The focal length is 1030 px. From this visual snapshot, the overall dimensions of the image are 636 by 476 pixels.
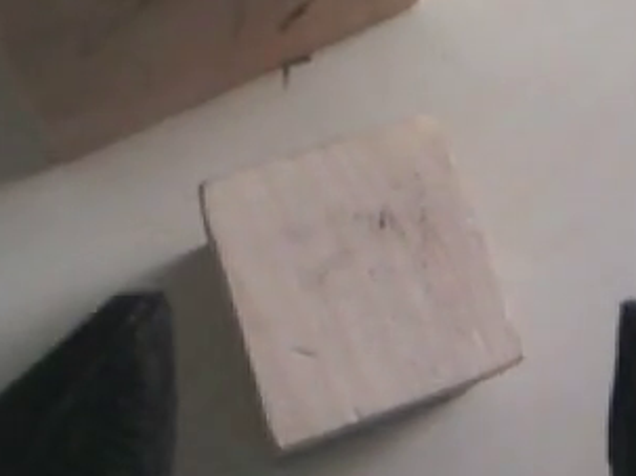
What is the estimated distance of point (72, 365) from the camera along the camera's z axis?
0.100 metres

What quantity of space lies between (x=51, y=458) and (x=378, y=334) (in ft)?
0.233

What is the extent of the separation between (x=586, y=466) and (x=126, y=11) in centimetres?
11.1

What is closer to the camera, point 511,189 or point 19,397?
point 19,397

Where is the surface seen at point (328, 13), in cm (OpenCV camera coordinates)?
(0.2, -4.2, 18.9)

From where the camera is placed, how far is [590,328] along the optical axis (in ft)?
0.634

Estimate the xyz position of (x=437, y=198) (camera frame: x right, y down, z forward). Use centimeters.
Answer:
(1.8, -0.6, 15.6)

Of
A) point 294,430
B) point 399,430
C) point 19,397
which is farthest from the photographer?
point 399,430

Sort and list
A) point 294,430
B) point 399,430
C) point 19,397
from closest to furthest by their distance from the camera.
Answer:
point 19,397 < point 294,430 < point 399,430

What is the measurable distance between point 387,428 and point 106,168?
0.070 meters

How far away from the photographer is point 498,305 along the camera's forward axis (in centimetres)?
15.3

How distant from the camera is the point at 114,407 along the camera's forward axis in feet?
0.329

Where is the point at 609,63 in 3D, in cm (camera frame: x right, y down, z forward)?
(6.0, -3.6, 20.7)

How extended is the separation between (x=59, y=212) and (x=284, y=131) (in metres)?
0.043

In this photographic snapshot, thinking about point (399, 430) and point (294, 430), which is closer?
point (294, 430)

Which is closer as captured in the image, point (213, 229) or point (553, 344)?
point (213, 229)

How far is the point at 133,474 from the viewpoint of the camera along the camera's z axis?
10.8 centimetres

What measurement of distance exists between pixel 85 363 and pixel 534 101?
5.07 inches

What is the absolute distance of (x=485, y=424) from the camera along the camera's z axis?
18.8 cm

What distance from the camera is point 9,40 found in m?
0.144

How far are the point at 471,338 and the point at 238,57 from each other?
0.070 metres

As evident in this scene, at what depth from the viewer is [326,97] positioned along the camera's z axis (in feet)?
0.662

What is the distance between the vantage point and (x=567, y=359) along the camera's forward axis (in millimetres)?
191
